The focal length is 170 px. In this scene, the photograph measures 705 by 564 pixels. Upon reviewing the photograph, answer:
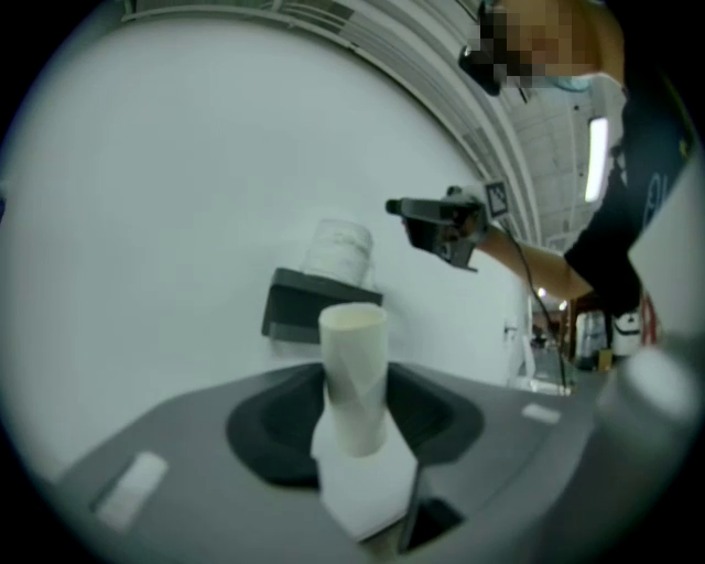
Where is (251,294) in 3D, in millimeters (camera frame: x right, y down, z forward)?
(-165, 22, 243)

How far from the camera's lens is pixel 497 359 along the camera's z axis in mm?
958

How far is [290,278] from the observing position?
0.191 metres

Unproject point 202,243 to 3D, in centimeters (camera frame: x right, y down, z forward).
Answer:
(-24.1, -5.9, 20.6)

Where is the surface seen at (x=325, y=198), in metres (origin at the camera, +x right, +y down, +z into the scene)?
(-0.062, -0.178, 0.335)

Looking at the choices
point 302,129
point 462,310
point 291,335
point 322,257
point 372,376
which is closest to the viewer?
point 372,376

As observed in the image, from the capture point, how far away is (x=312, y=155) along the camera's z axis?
32.7 centimetres

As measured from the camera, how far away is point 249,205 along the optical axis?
0.251 metres

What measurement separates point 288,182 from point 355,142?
0.900ft

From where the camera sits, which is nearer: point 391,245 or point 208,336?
point 208,336

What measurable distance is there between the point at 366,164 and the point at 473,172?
4.854ft

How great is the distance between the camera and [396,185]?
1.545 ft

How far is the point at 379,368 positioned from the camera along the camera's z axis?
8.5 centimetres

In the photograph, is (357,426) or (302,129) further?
(302,129)

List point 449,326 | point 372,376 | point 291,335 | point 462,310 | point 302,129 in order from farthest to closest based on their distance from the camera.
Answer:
point 462,310
point 449,326
point 302,129
point 291,335
point 372,376

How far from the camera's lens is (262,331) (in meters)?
0.242

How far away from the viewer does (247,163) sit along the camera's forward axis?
0.249m

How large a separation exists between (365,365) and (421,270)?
451 millimetres

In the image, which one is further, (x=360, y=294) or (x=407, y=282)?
(x=407, y=282)

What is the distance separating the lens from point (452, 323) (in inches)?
21.95

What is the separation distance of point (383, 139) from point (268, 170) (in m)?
0.454

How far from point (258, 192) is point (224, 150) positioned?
0.411ft

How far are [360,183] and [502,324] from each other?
1510mm
